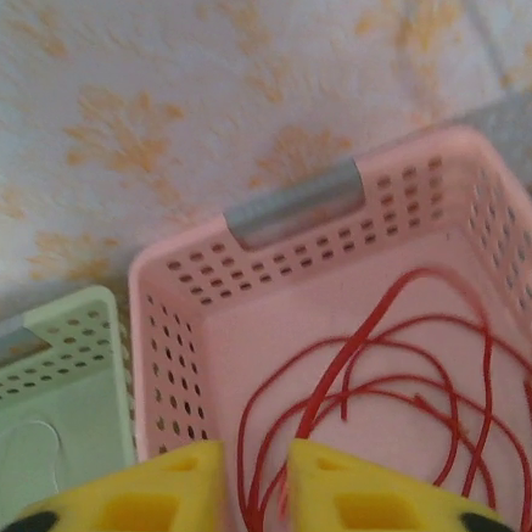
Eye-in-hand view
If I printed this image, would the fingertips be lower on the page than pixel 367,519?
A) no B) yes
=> A)
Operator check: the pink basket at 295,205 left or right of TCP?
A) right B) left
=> A)
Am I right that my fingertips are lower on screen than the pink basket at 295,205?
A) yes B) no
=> A)
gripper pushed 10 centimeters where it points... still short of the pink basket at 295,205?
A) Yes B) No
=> A)
